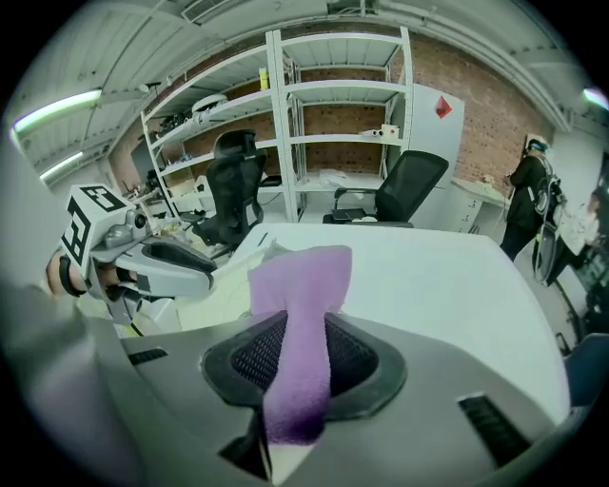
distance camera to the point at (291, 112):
1185 millimeters.
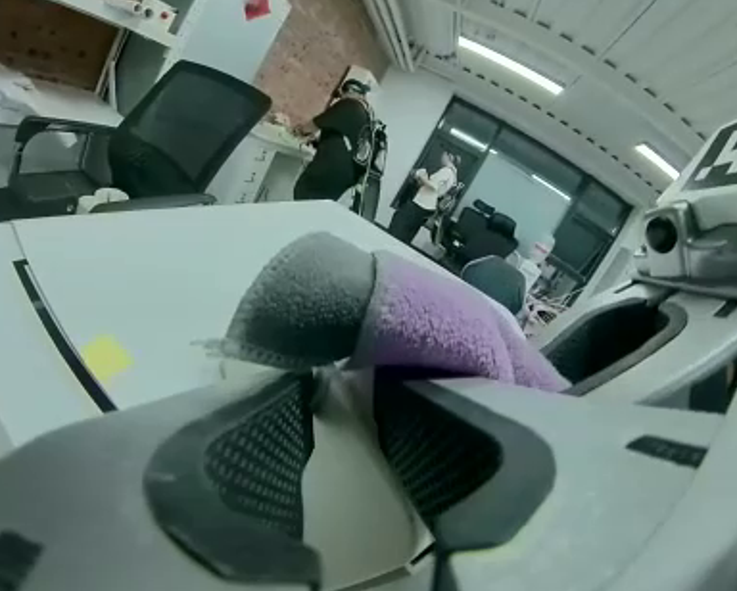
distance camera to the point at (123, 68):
897 millimeters.
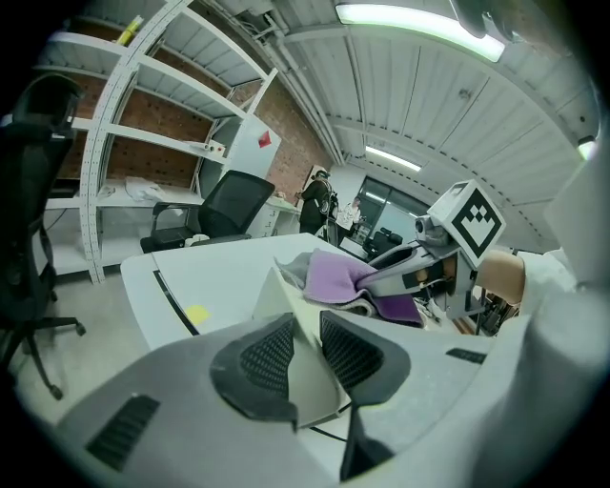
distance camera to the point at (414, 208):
3937 millimeters.
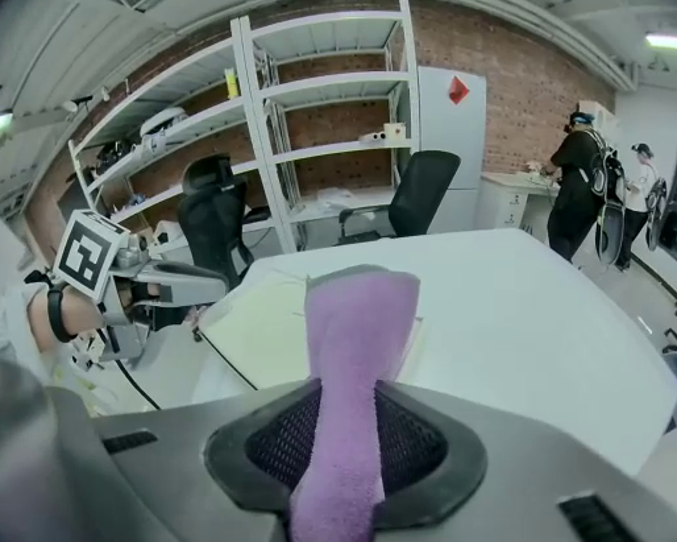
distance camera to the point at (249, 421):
58 millimeters.
